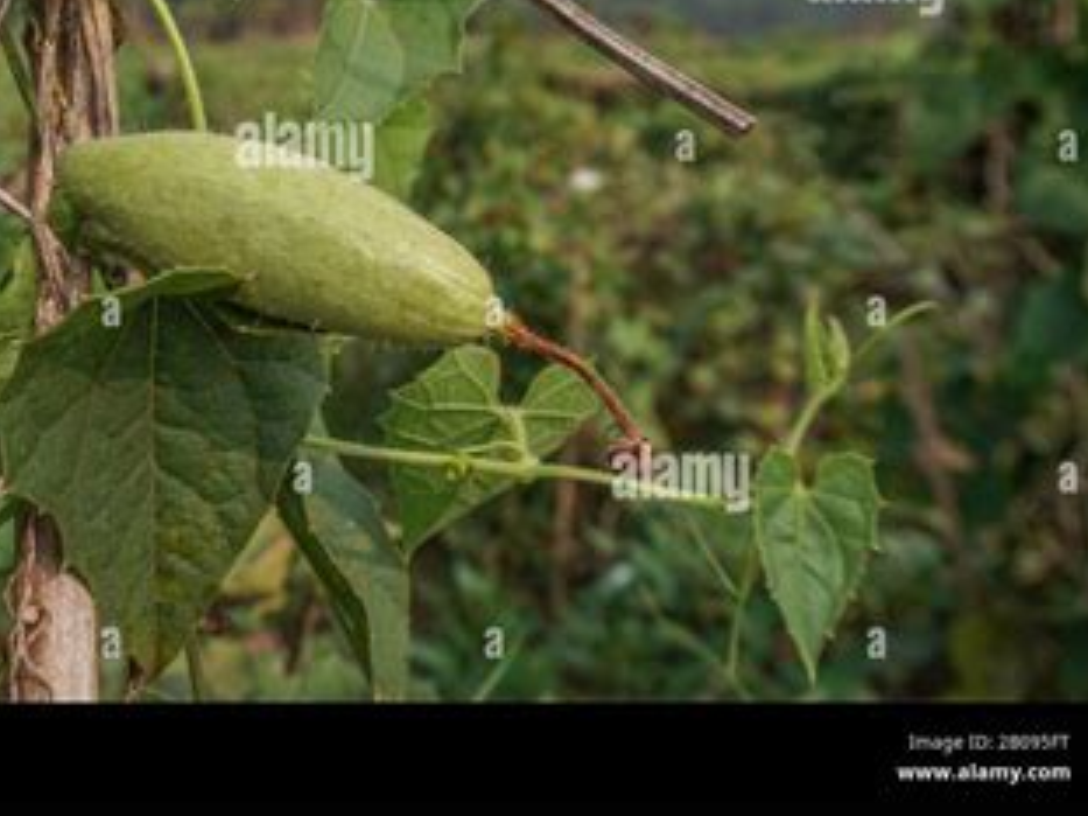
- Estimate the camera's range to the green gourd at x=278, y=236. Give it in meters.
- It's about 0.458 meters away.
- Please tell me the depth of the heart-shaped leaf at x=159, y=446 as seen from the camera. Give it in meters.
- It's 0.484 meters away.
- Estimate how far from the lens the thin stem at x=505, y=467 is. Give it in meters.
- Around 0.531 meters.
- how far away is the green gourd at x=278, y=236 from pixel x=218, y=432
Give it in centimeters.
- My estimate is 4.6 centimeters.
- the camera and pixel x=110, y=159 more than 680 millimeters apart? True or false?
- false
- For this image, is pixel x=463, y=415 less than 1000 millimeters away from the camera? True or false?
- true
